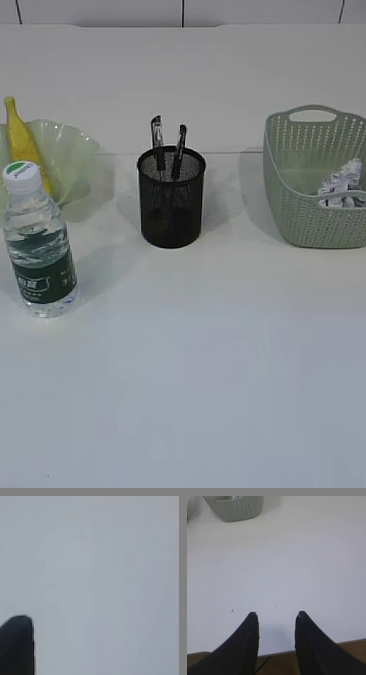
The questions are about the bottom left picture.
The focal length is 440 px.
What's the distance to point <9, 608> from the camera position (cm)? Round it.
Maybe 41 cm.
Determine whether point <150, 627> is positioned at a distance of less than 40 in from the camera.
yes
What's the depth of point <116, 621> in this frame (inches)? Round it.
It's roughly 16 in from the lens.
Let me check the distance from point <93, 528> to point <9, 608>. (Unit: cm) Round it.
About 11 cm, straight-line.
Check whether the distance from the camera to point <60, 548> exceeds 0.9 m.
no
